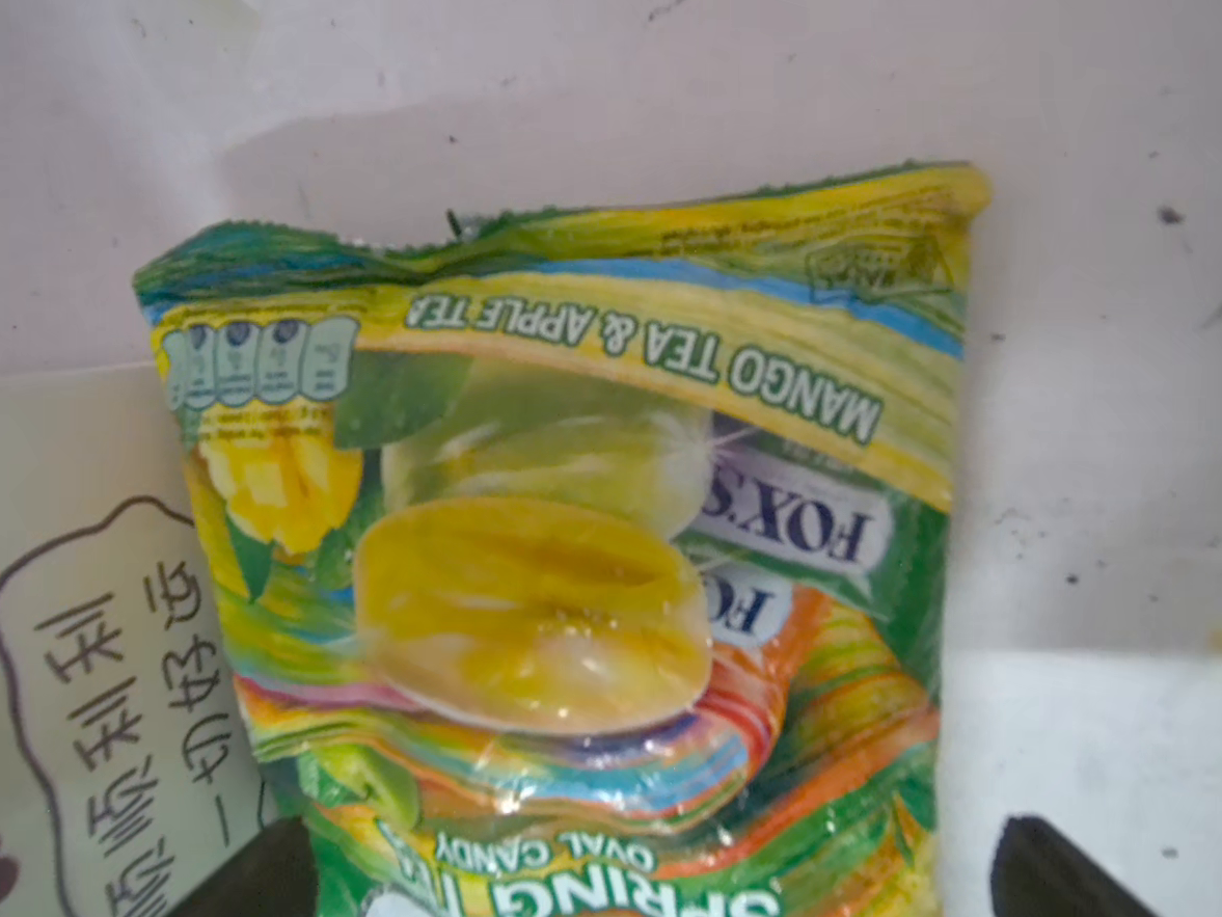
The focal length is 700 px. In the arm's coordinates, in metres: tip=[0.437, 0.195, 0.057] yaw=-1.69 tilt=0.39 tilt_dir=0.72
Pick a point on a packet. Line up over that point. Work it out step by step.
Packet: pixel (566, 455)
Going straight down, the gripper lands at: (659, 826)
Error right in the picture ≈ -0.013 m
Error up in the picture ≈ 0.050 m
Picture right, in the arm's axes = (cos(yaw), sin(yaw)) = (cos(-1.69), sin(-1.69)) = (-0.119, -0.993)
Picture up, in the arm's axes = (-sin(yaw), cos(yaw)) = (0.993, -0.119)
Move = error right × picture right + error up × picture up = -0.013 × (-0.119, -0.993) + 0.050 × (0.993, -0.119) = (0.051, 0.007) m
New position = tip + move = (0.437, 0.195) + (0.051, 0.007) = (0.488, 0.202) m
Distance to move = √(0.051² + 0.007²) = 0.051 m
Lined up before moving (within 0.02 m)? 0.051 ≥ 0.02, so no
